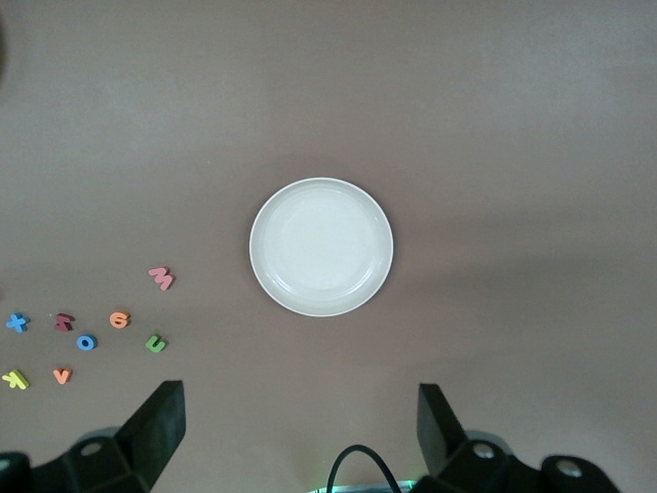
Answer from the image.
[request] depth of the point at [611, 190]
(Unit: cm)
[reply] approximately 55.6 cm
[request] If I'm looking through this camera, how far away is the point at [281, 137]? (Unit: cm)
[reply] approximately 53.7 cm
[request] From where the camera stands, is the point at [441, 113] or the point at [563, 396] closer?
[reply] the point at [441, 113]
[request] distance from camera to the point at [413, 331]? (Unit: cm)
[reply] approximately 60.7 cm
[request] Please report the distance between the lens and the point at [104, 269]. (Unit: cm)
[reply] approximately 58.2 cm
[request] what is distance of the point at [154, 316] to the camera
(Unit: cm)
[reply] approximately 60.1 cm
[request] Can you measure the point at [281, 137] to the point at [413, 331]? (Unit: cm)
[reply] approximately 34.4 cm
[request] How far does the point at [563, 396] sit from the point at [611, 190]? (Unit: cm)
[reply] approximately 33.3 cm
